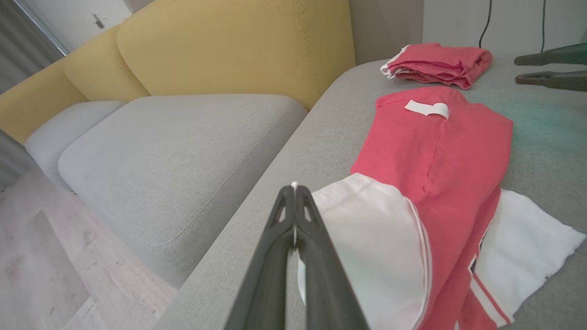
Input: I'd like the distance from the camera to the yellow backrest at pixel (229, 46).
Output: It's 698mm away.
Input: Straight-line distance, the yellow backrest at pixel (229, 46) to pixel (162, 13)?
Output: The distance is about 336mm.
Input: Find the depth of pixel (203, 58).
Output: Looks like 802mm.
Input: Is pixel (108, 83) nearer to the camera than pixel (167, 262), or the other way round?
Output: Pixel (167, 262) sits closer.
